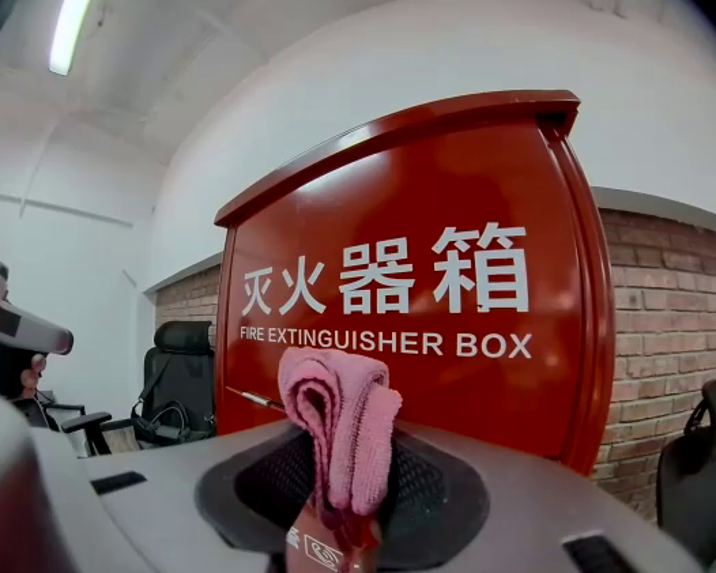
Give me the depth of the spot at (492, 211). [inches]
approx. 3.8 in
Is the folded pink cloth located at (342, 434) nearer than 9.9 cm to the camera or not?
yes
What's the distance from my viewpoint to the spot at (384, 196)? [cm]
approx. 12.8 cm
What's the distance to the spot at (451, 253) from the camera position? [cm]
approx. 10.3 cm
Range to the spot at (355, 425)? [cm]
approx. 6.6 cm
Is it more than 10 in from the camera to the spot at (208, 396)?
yes
